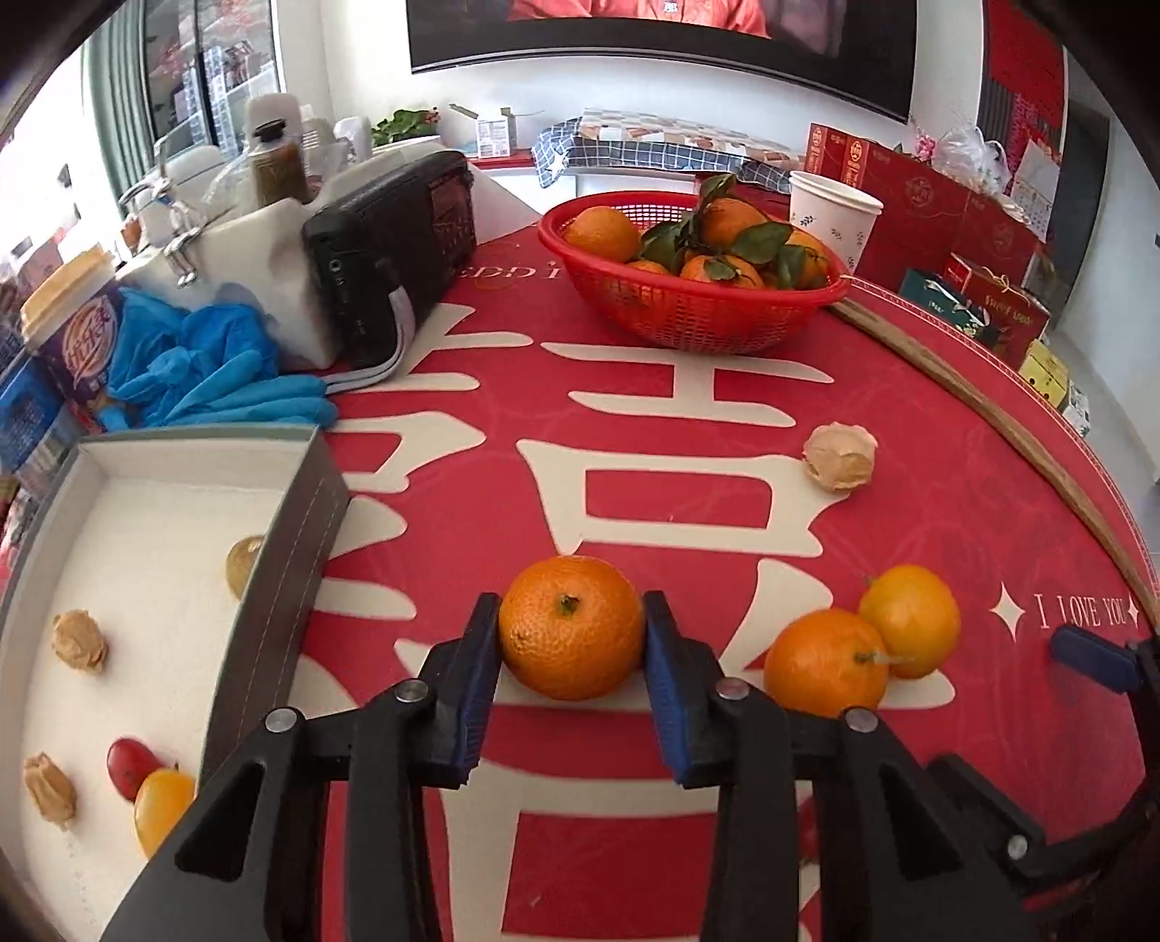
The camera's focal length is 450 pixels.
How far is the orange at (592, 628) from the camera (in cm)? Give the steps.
Real span ~ 3.5 cm
Opposite edges: (498, 628), (644, 628)
Apparent span = 644 - 498 = 146 px
Depth = focal length * real span / apparent span = 450 * 3.5 / 146 = 10.8 cm
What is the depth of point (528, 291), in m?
0.253
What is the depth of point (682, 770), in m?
0.063
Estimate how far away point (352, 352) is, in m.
0.194
